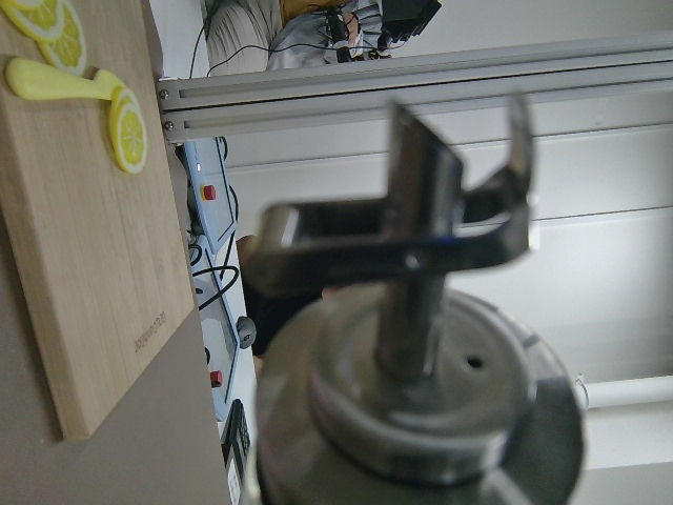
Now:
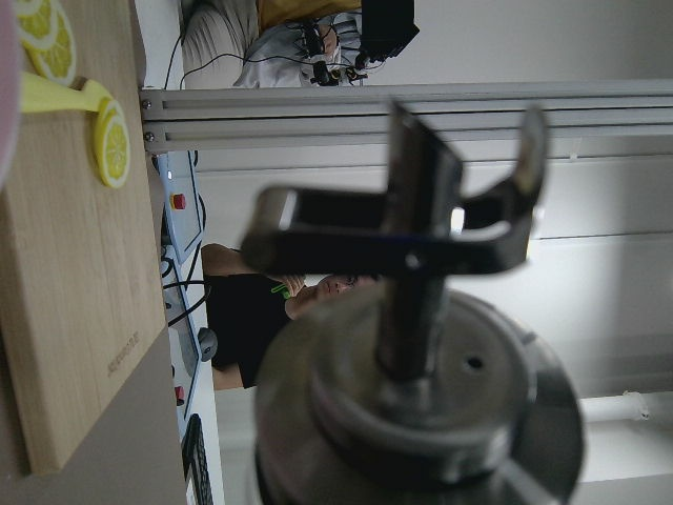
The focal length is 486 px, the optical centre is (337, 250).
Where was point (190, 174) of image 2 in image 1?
[220, 165]
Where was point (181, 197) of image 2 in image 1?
[211, 188]
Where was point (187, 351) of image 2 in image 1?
[225, 338]
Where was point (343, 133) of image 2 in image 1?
[356, 109]
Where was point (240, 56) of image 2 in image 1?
[264, 47]
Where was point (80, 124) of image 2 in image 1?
[94, 112]
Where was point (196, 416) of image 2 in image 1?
[238, 401]
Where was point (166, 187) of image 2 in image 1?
[195, 179]
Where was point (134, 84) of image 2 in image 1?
[149, 75]
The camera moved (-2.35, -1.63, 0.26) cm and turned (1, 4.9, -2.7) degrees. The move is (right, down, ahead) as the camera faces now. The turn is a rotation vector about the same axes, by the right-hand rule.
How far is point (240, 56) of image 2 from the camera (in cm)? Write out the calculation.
In image 1: (264, 47)
Lens distortion: small
Corrected for the turn = (264, 47) rotated by (-1, -4.9, 2.7) degrees = (231, 50)
Disparity in x = 231 - 240 = -9 px, too small to triangulate
Estimated depth ≈ 146.9 cm
